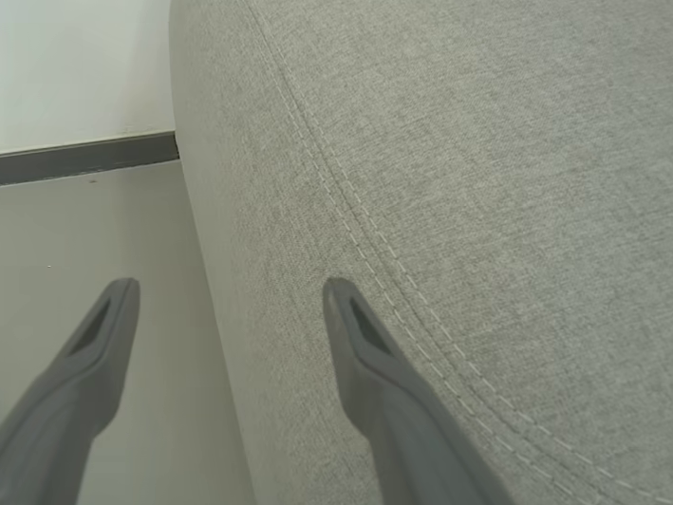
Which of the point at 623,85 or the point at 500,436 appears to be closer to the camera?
the point at 500,436

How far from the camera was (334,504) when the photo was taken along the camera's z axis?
0.551ft

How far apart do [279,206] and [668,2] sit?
0.202 metres

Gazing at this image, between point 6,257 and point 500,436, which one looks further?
point 6,257

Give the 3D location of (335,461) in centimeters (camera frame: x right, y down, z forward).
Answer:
(0.0, 7.5, 16.6)

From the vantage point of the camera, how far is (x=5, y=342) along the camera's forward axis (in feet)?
1.407

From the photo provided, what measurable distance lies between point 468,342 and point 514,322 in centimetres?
1.4

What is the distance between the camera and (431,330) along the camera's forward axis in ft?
0.489

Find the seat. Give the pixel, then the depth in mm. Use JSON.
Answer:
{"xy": [541, 140], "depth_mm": 180}

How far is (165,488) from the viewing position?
38.1 centimetres

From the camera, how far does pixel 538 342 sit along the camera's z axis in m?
0.142

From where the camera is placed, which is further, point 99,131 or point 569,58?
point 99,131

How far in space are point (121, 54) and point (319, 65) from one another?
0.399 m

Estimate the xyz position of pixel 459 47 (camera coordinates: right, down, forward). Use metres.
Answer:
(0.051, -0.086, 0.212)

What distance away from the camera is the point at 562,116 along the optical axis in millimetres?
187

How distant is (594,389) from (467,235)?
0.184ft

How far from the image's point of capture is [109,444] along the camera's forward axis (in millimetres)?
391

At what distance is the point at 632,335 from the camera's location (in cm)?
14.2
